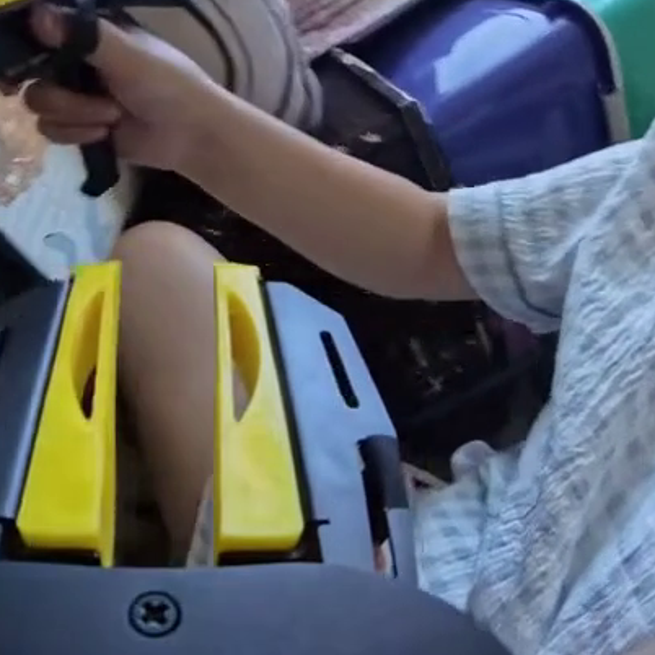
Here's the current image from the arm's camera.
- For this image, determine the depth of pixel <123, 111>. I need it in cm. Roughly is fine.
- approx. 19 centimetres
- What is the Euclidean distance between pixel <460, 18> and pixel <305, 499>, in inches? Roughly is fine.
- approx. 39 inches
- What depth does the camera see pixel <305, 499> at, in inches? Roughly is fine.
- approx. 3 inches
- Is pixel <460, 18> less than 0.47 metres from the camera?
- no
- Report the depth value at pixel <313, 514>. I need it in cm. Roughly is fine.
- approx. 7 centimetres
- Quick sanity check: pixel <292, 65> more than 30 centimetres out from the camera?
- yes
